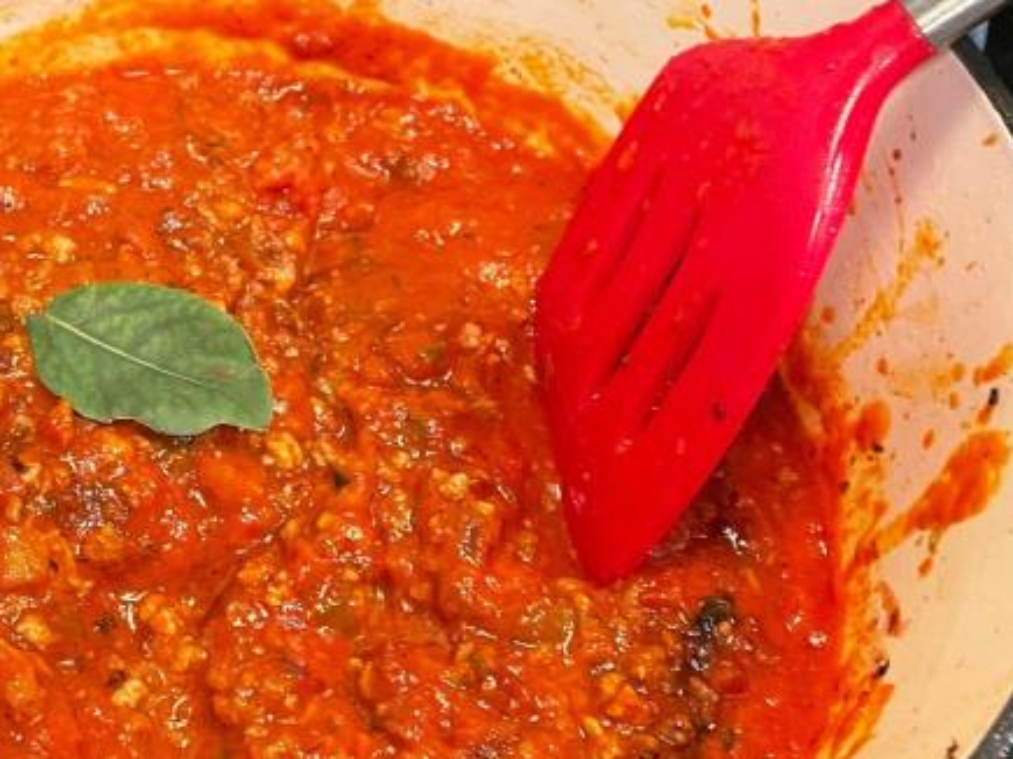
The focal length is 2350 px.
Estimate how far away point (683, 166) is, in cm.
40.5
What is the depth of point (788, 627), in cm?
42.0
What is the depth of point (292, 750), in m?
0.389
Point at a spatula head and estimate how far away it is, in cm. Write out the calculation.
Location: (699, 266)
Endpoints: (569, 531), (890, 1)
Span in the image = √((890 − 569)² + (531 − 1)²) = 620 px
Actual span ≈ 10.7 cm
Distance from the camera = focal length × actual span / span in the image = 2350 × 10.7 / 620 = 40.6 cm
